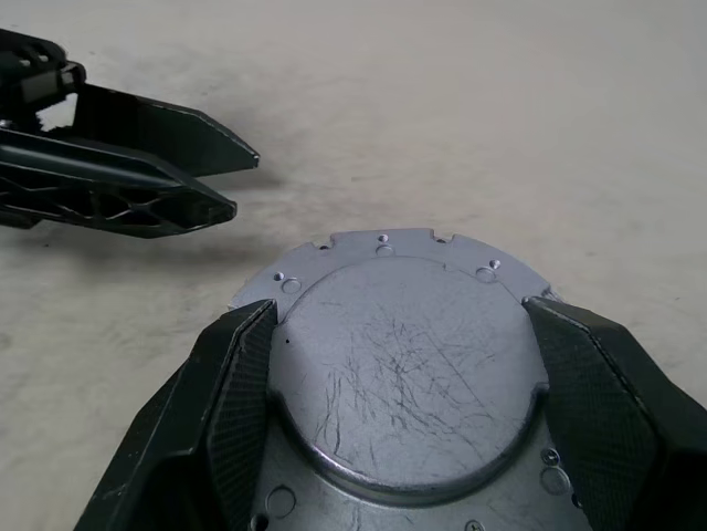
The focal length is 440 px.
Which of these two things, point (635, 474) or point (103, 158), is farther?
point (103, 158)

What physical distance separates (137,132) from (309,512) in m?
0.151

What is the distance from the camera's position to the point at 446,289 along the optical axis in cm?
10.7

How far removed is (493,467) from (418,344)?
0.093 feet

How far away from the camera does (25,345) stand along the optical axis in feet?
0.419

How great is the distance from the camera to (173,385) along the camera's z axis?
0.066 meters

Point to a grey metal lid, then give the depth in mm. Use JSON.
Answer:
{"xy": [403, 377], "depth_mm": 91}

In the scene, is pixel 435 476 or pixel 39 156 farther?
pixel 39 156

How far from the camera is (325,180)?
18.8 cm

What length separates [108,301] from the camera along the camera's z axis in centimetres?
13.9

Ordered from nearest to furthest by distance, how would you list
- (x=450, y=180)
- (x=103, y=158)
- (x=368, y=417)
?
(x=368, y=417), (x=103, y=158), (x=450, y=180)

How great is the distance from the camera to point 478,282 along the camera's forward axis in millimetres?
109

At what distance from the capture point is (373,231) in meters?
0.126

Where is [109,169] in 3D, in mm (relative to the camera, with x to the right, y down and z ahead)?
(-65, -27, 117)

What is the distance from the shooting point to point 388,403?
87 millimetres

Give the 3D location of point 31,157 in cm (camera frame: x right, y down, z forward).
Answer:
(-8.4, -2.9, 11.4)

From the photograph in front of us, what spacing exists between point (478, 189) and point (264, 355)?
124 millimetres
